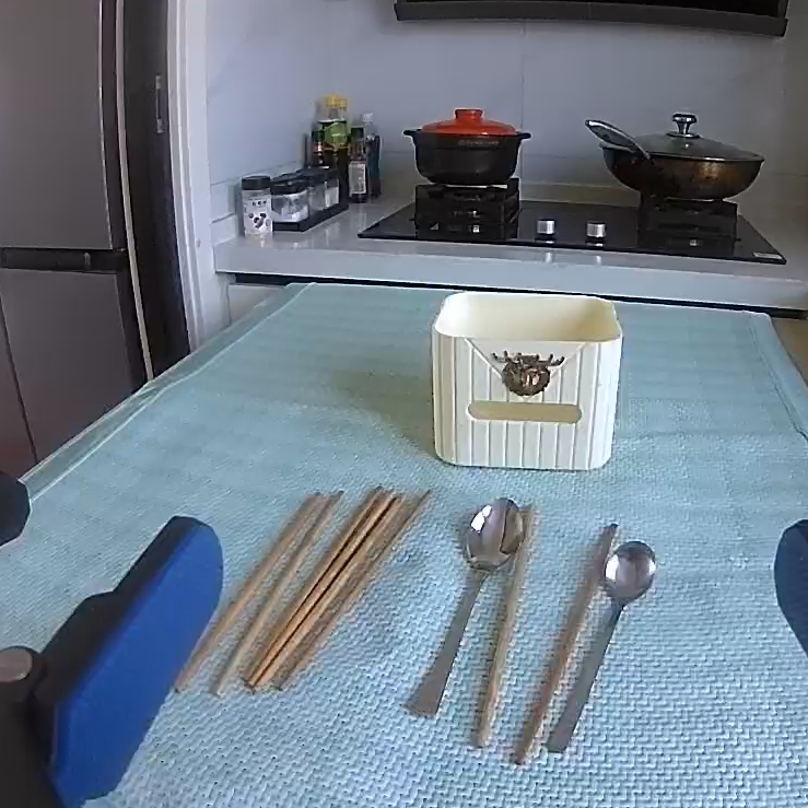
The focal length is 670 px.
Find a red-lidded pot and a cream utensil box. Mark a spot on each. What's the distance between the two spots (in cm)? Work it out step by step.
Red-lidded pot: at (466, 149), depth ≈ 123.4 cm
Cream utensil box: at (527, 372), depth ≈ 55.4 cm
Gap in the image plane ≈ 37.4 cm
Depth gap = 123.4 - 55.4 = 68.0 cm
Distance = √(gap in the image plane² + depth gap²) = √(37.4² + 68.0²) = 77.6 cm
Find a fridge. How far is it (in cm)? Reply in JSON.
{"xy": [4, 31], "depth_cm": 99.9}
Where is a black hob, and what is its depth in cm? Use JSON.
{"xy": [442, 213], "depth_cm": 126.8}
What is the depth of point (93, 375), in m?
1.195
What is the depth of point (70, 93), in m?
1.011
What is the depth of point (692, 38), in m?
1.396
